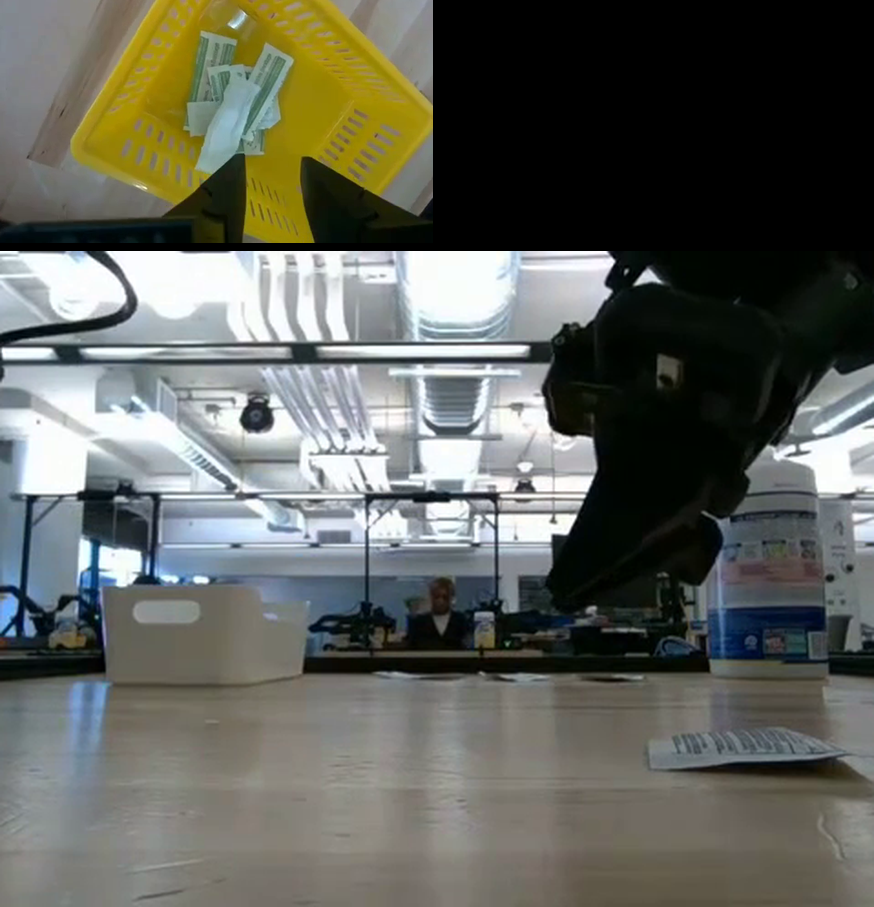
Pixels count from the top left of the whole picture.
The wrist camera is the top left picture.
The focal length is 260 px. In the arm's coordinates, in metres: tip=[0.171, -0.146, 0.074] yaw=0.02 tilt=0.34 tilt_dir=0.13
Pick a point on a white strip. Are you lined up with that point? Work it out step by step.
White strip: pixel (227, 123)
Going straight down, the gripper lands at: (240, 126)
Gap right in the picture ≈ -0.008 m
Gap up in the picture ≈ 0.002 m
Picture right, in the arm's axes = (cos(yaw), sin(yaw)) = (cos(0.02), sin(0.02)) = (1.000, 0.020)
Picture up, in the arm's axes = (-sin(yaw), cos(yaw)) = (-0.020, 1.000)
Move = gap right × picture right + gap up × picture up = -0.008 × (1.000, 0.020) + 0.002 × (-0.020, 1.000) = (-0.008, 0.002) m
New position = tip + move = (0.171, -0.146) + (-0.008, 0.002) = (0.163, -0.144) m
Distance to move = √((-0.008)² + 0.002²) = 0.008 m
Lined up (within 0.02 m)? 0.008 < 0.02, so yes
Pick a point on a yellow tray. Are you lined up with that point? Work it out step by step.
Yellow tray: pixel (372, 95)
Going straight down, the gripper lands at: (240, 126)
Gap right in the picture ≈ 0.082 m
Gap up in the picture ≈ 0.016 m
Picture right, in the arm's axes = (cos(yaw), sin(yaw)) = (cos(0.02), sin(0.02)) = (1.000, 0.020)
Picture up, in the arm's axes = (-sin(yaw), cos(yaw)) = (-0.020, 1.000)
Move = gap right × picture right + gap up × picture up = 0.082 × (1.000, 0.020) + 0.016 × (-0.020, 1.000) = (0.082, 0.018) m
New position = tip + move = (0.171, -0.146) + (0.082, 0.018) = (0.253, -0.128) m
Distance to move = √(0.082² + 0.018²) = 0.084 m
Lined up (within 0.02 m)? 0.084 ≥ 0.02, so no
